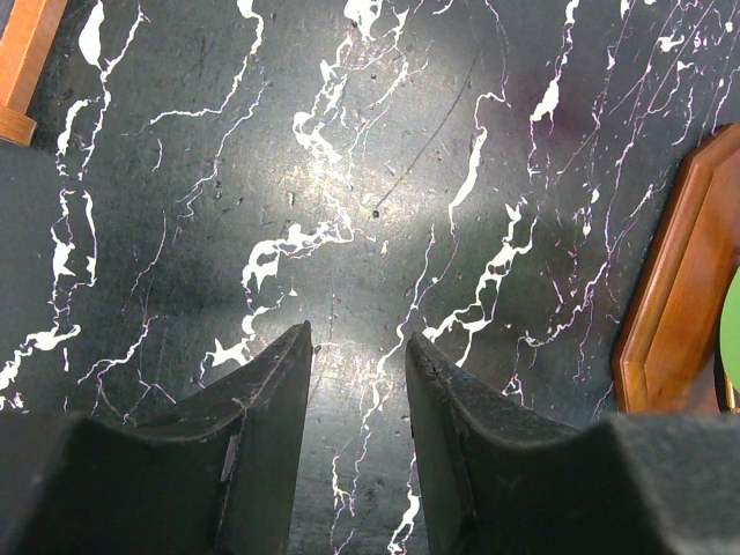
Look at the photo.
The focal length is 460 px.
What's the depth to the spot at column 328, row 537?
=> Approx. 26.8 centimetres.
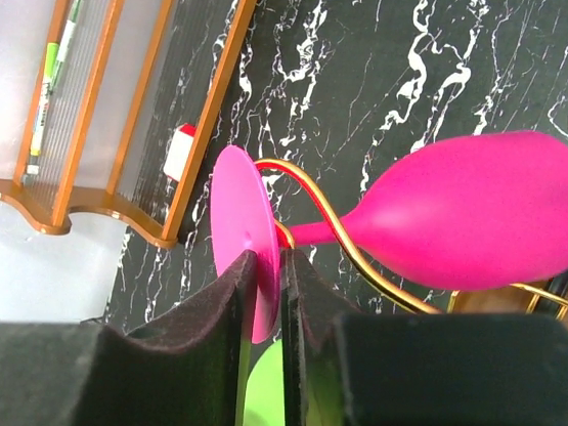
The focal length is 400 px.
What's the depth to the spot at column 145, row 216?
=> Approx. 61.6 centimetres.
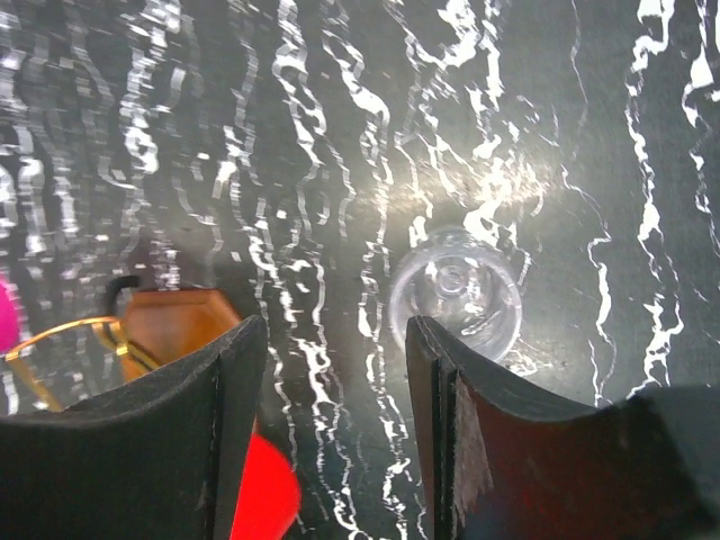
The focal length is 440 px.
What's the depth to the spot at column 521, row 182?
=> Approx. 35.3 centimetres.
